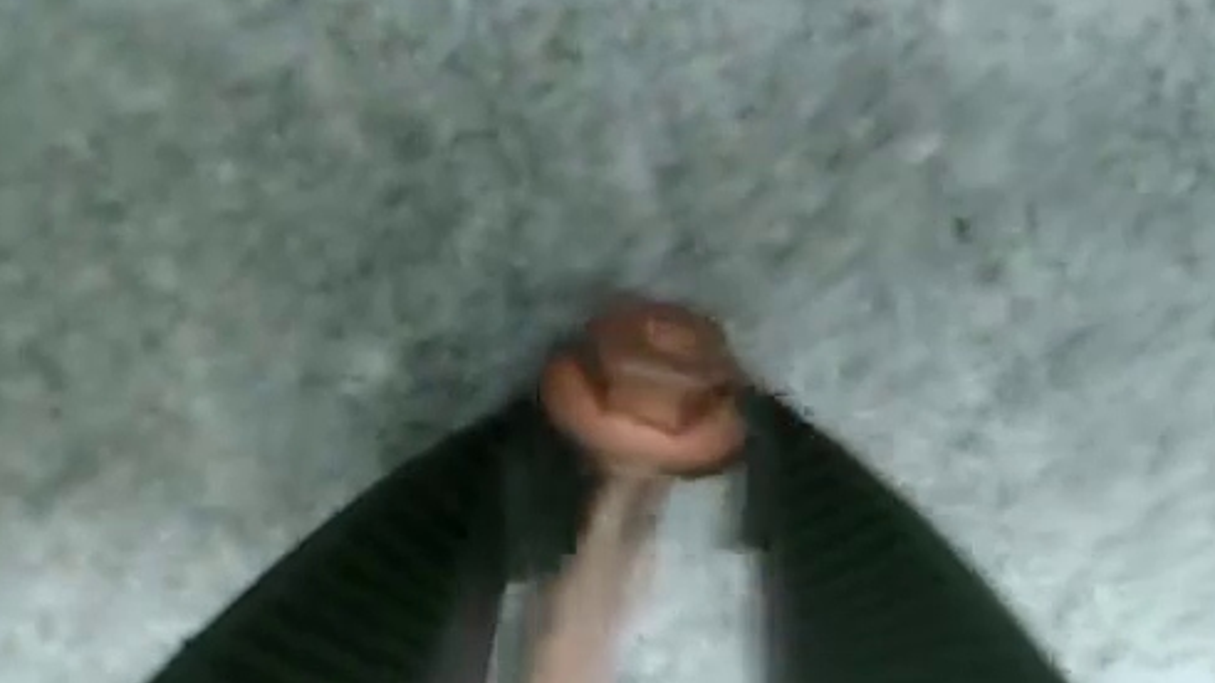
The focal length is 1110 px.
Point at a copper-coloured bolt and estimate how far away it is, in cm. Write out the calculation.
Pixel: (642, 392)
Edge pixels: (543, 387), (736, 387)
Size in the image = 736 - 543 = 193 px
Actual size: about 1.8 cm
Depth = focal length * actual size / size in the image = 1110 * 1.8 / 193 = 10.4 cm
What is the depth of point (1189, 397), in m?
0.14
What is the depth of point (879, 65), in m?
0.11
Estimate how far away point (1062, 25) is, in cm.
11.4
